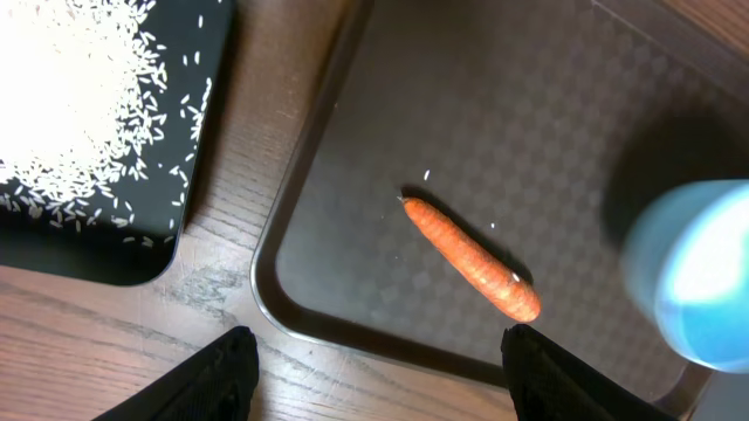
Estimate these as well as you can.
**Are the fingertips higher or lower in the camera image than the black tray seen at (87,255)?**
lower

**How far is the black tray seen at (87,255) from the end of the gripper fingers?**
21 centimetres

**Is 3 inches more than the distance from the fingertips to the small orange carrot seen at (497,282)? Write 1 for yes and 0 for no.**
0

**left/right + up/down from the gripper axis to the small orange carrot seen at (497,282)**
right 8 centimetres / down 9 centimetres

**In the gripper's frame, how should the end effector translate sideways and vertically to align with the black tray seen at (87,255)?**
left 17 centimetres / down 5 centimetres

